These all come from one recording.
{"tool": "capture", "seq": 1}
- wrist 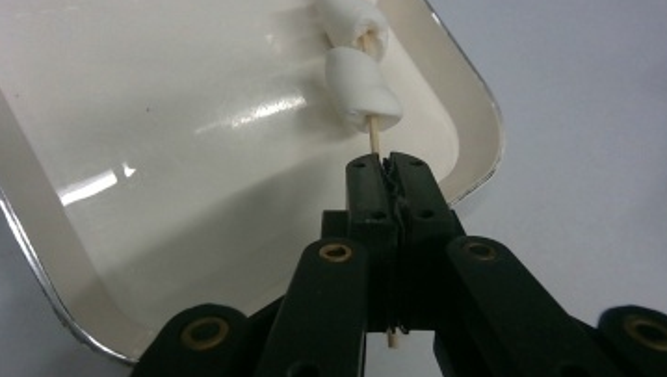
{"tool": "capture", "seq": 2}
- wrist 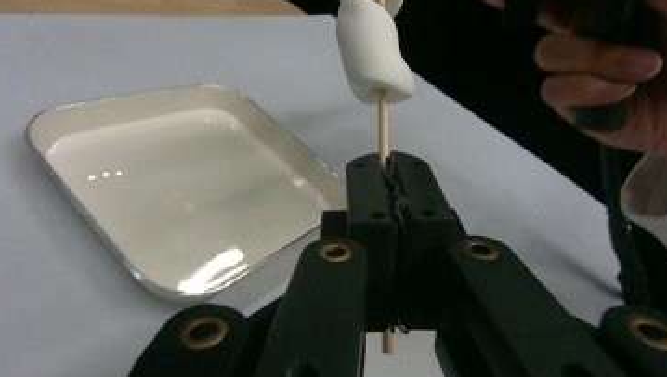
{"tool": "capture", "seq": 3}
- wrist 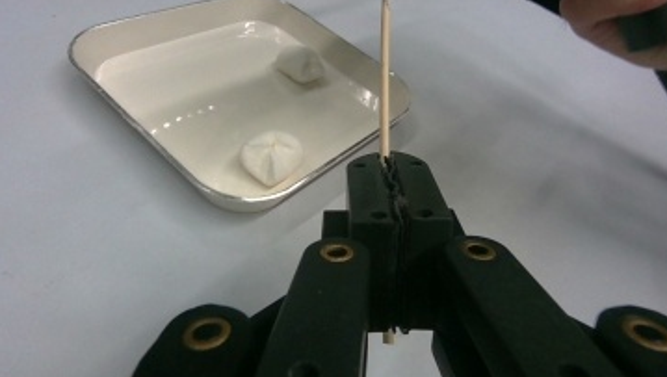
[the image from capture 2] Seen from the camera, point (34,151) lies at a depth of 209 mm.
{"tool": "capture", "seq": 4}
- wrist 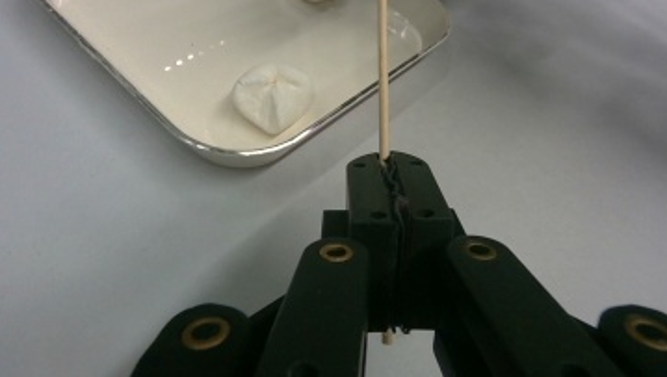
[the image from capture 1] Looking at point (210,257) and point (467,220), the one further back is point (467,220).
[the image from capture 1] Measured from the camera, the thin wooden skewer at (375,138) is 111 mm away.
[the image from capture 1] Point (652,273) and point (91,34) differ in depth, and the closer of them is point (91,34).
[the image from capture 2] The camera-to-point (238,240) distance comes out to 237 mm.
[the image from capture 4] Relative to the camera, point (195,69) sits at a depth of 170 mm.
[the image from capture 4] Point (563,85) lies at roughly 215 mm from the camera.
